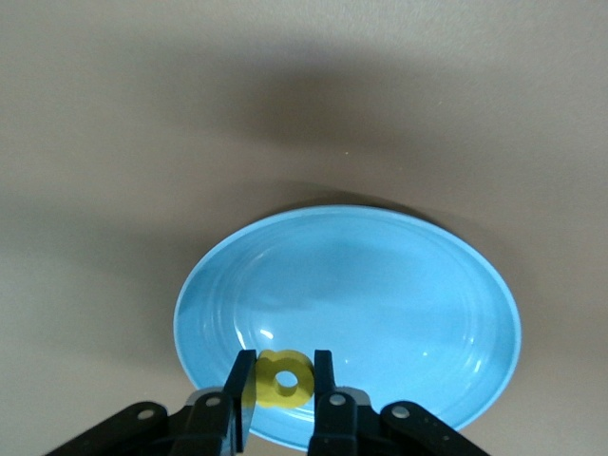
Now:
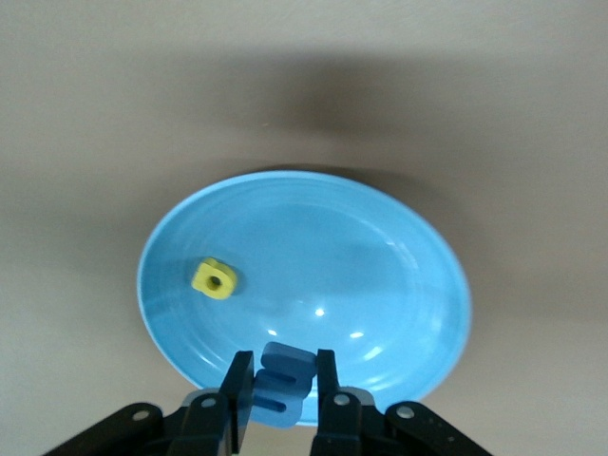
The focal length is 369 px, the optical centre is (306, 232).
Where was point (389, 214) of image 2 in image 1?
[456, 260]
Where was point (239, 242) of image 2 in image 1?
[291, 267]
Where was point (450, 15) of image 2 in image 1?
[559, 78]
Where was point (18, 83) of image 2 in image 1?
[81, 70]
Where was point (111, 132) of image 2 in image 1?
[175, 136]
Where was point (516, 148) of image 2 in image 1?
[586, 212]
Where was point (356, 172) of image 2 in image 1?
[427, 213]
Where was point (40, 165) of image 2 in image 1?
[84, 159]
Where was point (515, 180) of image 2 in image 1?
[577, 241]
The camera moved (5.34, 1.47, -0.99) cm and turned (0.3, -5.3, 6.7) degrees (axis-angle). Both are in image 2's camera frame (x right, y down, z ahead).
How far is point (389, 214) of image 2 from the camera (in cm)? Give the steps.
Match in image 1: (456, 260)
Lens distortion: small
With the camera's turn undone = (456, 260) rotated by (-0.3, 5.3, -6.7) degrees = (500, 243)
Parallax in x = 500 - 389 = 111 px
Pixels from centre = 500 - 306 = 194 px
Depth = (focal length * move right - pixels from centre * move ahead) / parallax = (369 * 5.34 - 194 * (-0.99)) / 111 = (1970.46 - (-192.06)) / 111 = 2162.52 / 111 = 19.5 cm
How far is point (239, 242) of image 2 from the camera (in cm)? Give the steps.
Match in image 1: (291, 267)
Lens distortion: small
With the camera's turn undone = (291, 267) rotated by (-0.3, 5.3, -6.7) degrees = (329, 269)
Parallax in x = 329 - 239 = 90 px
Pixels from centre = 329 - 306 = 23 px
Depth = (focal length * move right - pixels from centre * move ahead) / parallax = (369 * 5.34 - 23 * (-0.99)) / 90 = (1970.46 - (-22.77)) / 90 = 1993.23 / 90 = 22.1 cm
